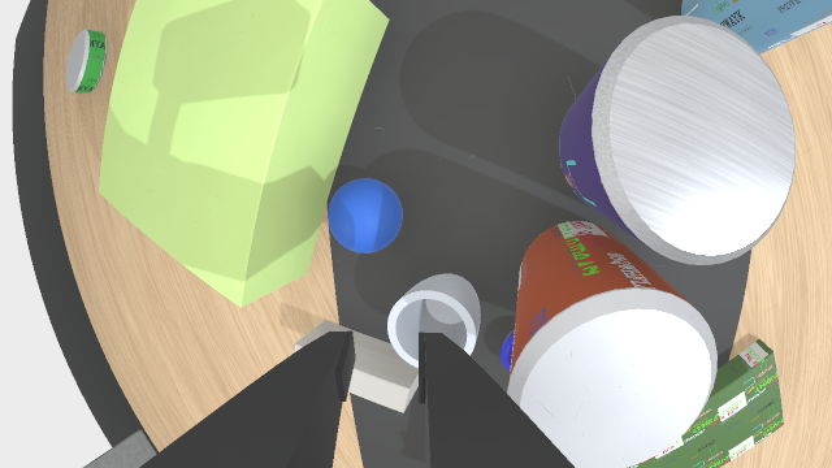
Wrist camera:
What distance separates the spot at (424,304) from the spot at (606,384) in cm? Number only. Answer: 15
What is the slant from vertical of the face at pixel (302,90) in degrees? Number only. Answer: 0
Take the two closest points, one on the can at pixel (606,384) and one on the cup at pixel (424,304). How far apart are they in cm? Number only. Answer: 2
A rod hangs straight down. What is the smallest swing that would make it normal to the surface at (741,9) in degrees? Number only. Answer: 90
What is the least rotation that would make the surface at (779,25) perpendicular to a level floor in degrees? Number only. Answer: 0
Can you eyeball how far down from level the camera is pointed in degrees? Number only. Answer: 70
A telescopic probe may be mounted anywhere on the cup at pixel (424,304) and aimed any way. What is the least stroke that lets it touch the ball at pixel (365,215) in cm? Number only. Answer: 3
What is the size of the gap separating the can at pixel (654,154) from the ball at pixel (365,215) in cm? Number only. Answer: 9
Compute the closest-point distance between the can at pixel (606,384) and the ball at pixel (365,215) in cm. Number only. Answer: 7
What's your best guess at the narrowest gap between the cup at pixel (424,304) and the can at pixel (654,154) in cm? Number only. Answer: 8
